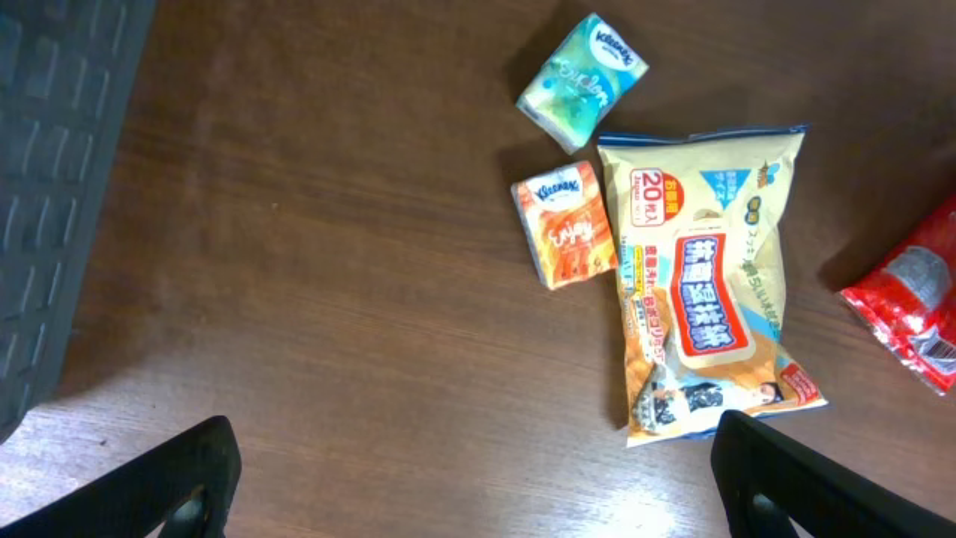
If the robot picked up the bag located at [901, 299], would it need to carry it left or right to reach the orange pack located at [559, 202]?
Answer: Left
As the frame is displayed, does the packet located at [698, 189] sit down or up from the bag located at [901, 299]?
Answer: Up
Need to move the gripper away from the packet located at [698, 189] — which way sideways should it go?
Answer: Left
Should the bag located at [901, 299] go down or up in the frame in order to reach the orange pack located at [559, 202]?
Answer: Up
